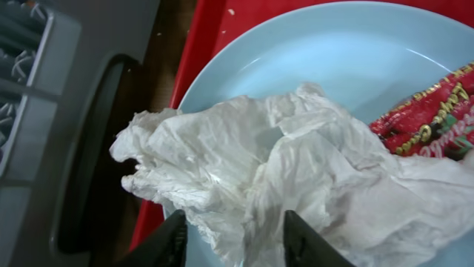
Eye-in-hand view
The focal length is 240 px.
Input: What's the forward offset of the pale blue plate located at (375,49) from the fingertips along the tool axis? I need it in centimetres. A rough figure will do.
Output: 7 cm
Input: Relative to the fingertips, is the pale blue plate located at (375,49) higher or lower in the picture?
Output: higher
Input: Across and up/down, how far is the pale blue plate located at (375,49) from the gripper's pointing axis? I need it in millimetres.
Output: right by 79 mm and up by 58 mm
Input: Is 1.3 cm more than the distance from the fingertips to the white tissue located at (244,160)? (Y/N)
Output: N
